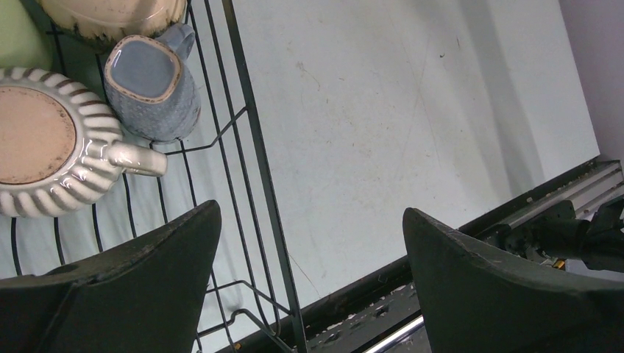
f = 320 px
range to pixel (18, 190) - 18.7 cm
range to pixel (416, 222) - 13.1 cm
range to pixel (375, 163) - 41.0 cm
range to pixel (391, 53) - 43.7 cm
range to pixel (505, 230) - 49.2 cm
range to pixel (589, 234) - 44.0 cm
